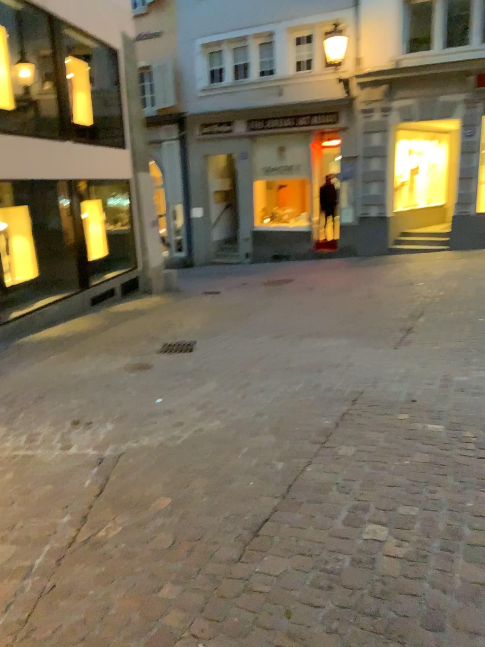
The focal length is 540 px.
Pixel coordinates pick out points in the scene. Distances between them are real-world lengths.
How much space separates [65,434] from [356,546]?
2.22m

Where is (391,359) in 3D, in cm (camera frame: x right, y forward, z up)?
(128, 459, -36)

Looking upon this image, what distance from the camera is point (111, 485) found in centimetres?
288

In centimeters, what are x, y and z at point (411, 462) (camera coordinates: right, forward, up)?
(87, 275, -75)

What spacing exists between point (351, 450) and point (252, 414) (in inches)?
35.9

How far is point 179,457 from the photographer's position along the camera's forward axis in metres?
3.15

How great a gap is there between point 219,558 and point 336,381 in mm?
2231

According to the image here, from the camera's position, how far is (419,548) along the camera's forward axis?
2.06 meters

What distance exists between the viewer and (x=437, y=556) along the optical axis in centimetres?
200

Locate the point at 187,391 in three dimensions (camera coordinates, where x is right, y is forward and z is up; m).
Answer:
(-0.44, 4.36, -0.61)

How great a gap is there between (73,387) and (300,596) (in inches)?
128

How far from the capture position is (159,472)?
2.98m

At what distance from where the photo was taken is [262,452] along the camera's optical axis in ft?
10.2

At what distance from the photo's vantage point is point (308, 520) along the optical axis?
235 centimetres

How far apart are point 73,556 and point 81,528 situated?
0.21m

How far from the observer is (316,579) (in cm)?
197

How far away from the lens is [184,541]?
232 centimetres
